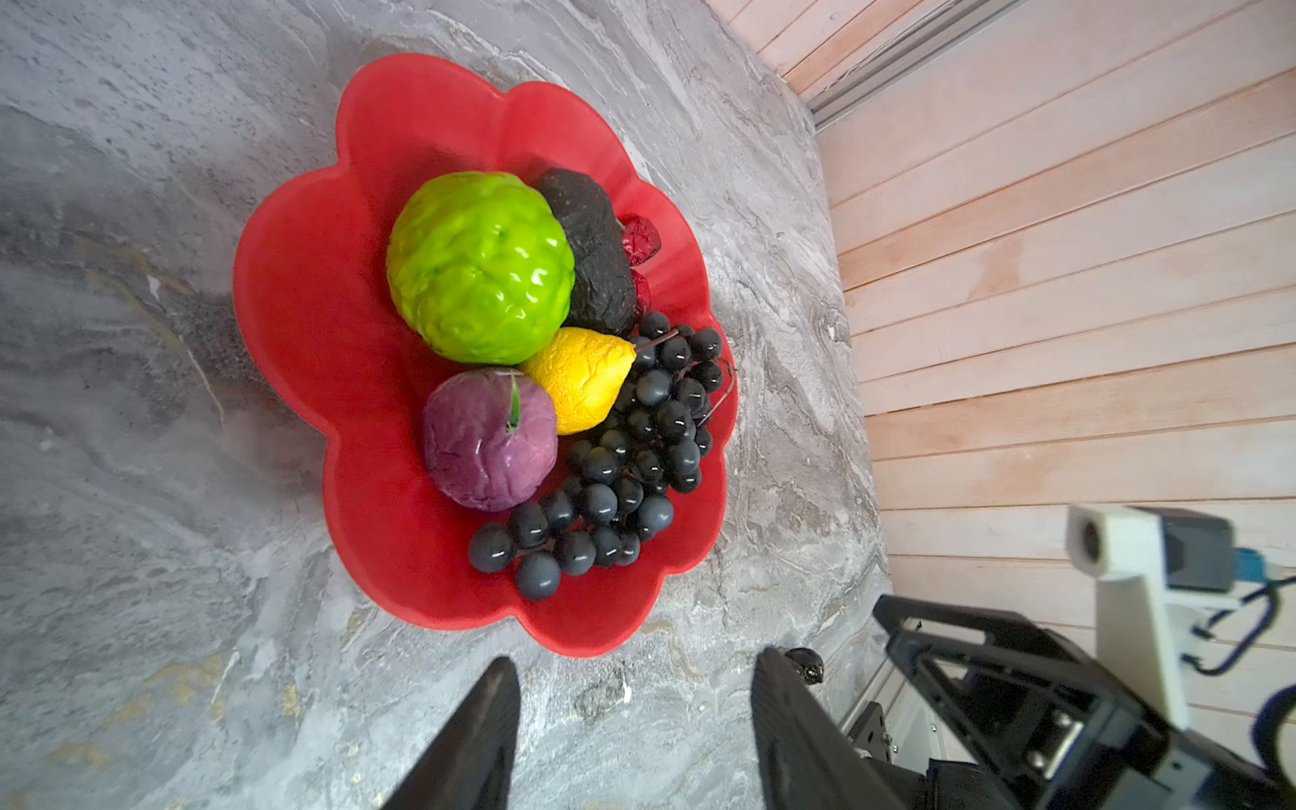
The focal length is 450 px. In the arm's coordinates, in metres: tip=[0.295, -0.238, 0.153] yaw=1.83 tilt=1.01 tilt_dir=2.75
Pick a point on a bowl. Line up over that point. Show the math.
Bowl: pixel (301, 294)
Going straight down, the gripper lands at: (449, 631)
Gap right in the picture ≈ -0.057 m
Gap up in the picture ≈ 0.102 m
Picture right, in the arm's axes = (cos(yaw), sin(yaw)) = (cos(1.83), sin(1.83)) = (-0.256, 0.967)
Picture up, in the arm's axes = (-sin(yaw), cos(yaw)) = (-0.967, -0.256)
Move = gap right × picture right + gap up × picture up = -0.057 × (-0.256, 0.967) + 0.102 × (-0.967, -0.256) = (-0.084, -0.081) m
Target = tip + move = (0.295, -0.238) + (-0.084, -0.081) = (0.211, -0.319) m
Length of the move = √((-0.084)² + (-0.081)²) = 0.117 m
Lined up to begin with (within 0.02 m)? 0.117 ≥ 0.02, so no
